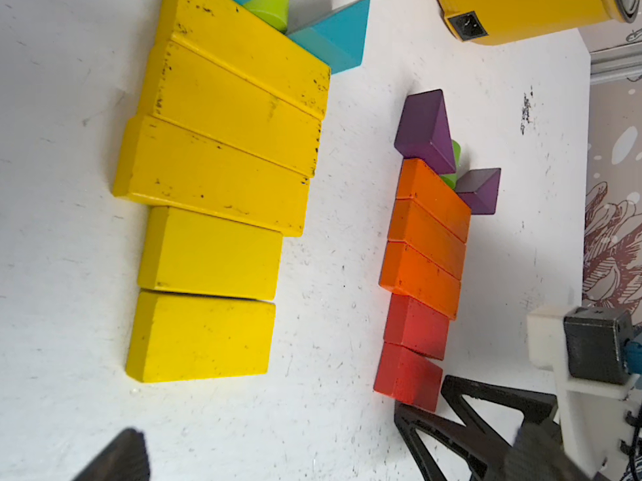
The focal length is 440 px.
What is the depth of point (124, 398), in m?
0.17
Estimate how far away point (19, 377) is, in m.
0.14
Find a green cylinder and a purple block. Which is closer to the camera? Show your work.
Green cylinder: at (270, 4), depth ≈ 20.8 cm
Purple block: at (423, 138), depth ≈ 29.7 cm
Comparison: 20.8 < 29.7
Answer: green cylinder
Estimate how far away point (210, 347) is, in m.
0.18
